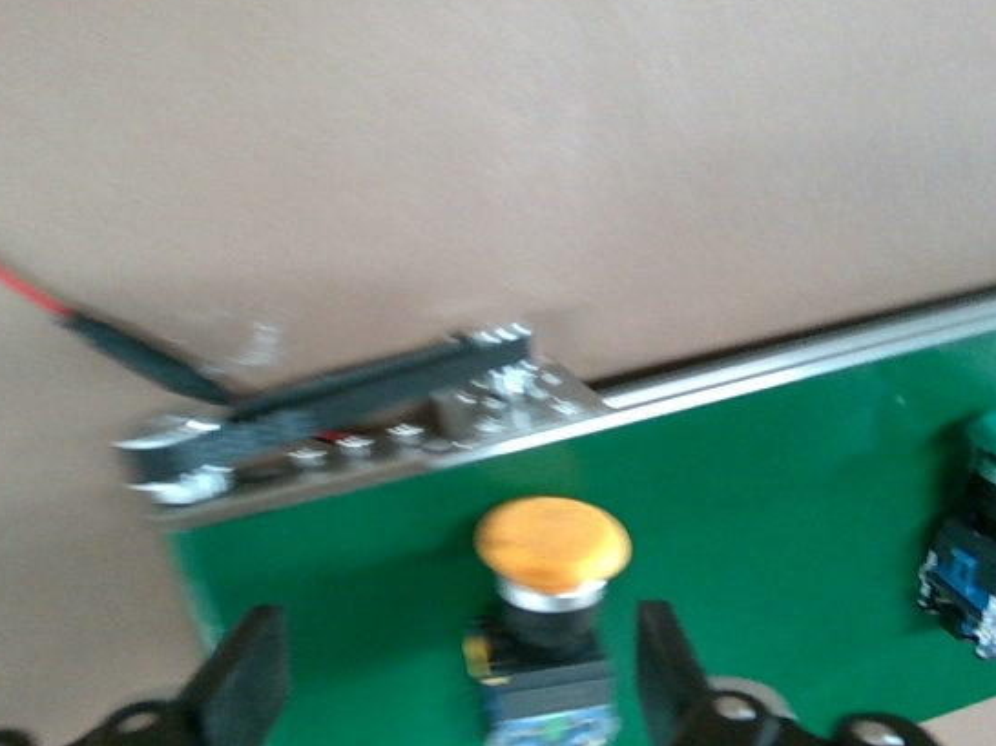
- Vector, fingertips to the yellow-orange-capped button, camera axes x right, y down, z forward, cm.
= (2.3, -1.0, 3.8)
